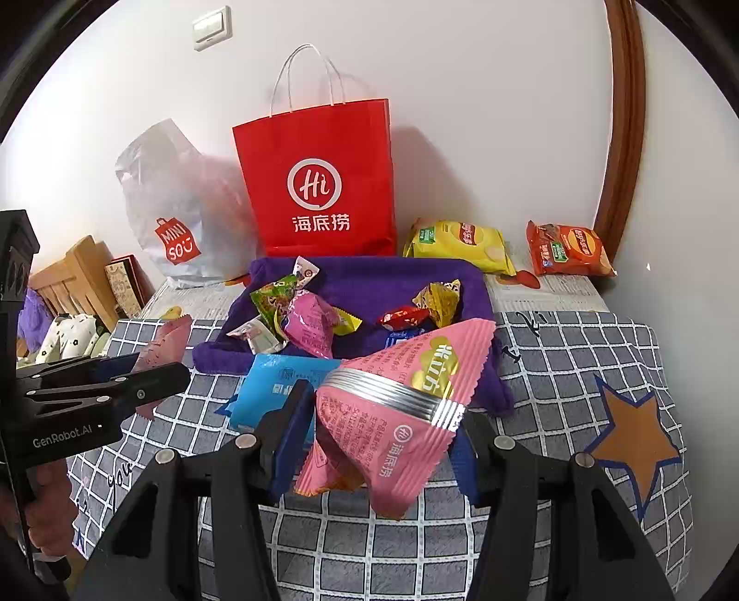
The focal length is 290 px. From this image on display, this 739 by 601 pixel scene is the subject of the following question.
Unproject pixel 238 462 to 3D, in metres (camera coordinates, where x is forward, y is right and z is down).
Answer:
(0.062, -0.037, 0.039)

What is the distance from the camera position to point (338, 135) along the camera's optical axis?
0.33 meters

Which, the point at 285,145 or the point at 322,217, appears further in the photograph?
the point at 322,217

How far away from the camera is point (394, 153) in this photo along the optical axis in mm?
453

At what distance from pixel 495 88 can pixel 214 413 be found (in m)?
0.65

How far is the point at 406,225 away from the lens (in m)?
0.54

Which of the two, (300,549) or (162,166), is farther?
(162,166)

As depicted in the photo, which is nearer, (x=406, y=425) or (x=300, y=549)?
(x=406, y=425)

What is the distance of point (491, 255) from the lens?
0.44 metres

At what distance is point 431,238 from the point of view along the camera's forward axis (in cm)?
45.5

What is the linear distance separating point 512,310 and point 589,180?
37.2 cm

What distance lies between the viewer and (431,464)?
0.269 feet

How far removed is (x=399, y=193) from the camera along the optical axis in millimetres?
501

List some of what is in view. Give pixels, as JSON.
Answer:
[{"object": "silver band", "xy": [385, 390]}]

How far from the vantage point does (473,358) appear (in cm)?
9.1

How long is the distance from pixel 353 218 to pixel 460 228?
0.637 ft

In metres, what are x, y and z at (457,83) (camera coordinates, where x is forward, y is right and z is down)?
(0.351, 0.139, -0.392)

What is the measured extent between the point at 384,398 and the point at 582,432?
0.28 m
